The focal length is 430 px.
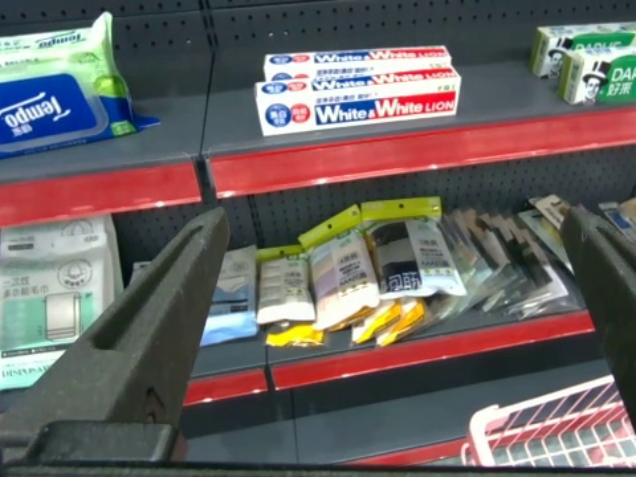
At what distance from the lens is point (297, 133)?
1.468ft

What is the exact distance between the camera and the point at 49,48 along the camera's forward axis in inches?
16.38

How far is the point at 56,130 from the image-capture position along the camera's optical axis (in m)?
0.452

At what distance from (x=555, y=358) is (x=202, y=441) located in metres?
0.846

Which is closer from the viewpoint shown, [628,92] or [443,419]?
[628,92]

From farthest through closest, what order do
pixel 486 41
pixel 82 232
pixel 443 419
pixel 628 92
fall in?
pixel 443 419 > pixel 82 232 > pixel 486 41 > pixel 628 92

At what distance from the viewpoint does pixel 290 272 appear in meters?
0.808

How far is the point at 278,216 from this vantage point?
2.825ft

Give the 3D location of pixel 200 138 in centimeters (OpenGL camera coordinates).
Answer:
(-11.9, 10.2, -46.1)

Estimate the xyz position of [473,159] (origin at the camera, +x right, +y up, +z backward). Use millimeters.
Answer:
(162, 82, -446)

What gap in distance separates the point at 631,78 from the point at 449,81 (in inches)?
7.87

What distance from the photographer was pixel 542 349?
990mm

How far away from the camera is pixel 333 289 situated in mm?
745

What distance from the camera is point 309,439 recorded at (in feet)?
3.248

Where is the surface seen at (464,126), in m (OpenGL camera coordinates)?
(0.150, 0.115, -0.439)

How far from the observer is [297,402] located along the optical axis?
0.997 meters

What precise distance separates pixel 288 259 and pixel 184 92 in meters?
0.373

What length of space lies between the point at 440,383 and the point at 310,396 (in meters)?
0.305

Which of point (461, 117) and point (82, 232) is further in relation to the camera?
point (82, 232)

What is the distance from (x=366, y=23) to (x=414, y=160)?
31.1 centimetres

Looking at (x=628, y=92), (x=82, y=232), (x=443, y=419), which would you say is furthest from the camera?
(x=443, y=419)

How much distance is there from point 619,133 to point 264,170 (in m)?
0.385

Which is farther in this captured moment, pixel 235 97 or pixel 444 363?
pixel 444 363
